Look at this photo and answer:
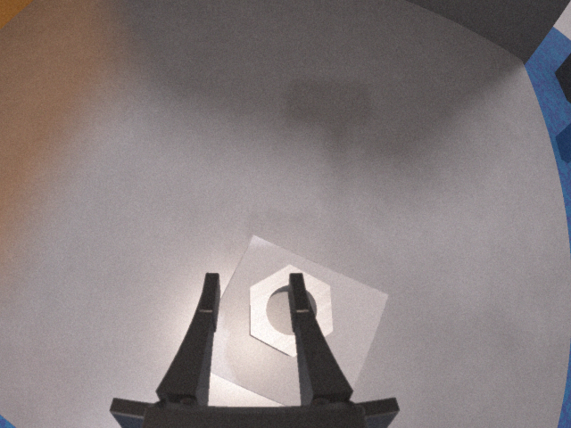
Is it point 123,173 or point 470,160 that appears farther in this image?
point 470,160

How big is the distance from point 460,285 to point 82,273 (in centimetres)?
30.2

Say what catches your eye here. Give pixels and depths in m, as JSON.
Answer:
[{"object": "box", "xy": [268, 363], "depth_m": 0.150}, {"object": "nut", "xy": [277, 283], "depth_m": 0.147}]

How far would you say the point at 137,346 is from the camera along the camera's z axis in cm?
18.6

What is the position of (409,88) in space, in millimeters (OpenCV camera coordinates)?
(143, -142, 325)

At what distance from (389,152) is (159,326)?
24.2cm

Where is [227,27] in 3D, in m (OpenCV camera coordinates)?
(-0.065, -0.226, 0.331)

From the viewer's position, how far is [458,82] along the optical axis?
0.350 meters

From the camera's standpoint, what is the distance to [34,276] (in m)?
0.190

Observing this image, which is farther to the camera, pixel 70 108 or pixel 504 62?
pixel 504 62

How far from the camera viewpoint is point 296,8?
367mm

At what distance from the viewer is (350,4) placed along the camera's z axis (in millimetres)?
392

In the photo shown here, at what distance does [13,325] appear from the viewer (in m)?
0.171

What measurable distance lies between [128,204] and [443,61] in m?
0.423

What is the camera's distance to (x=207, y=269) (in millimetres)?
216

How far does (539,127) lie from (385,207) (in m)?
0.332

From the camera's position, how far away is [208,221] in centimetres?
23.0
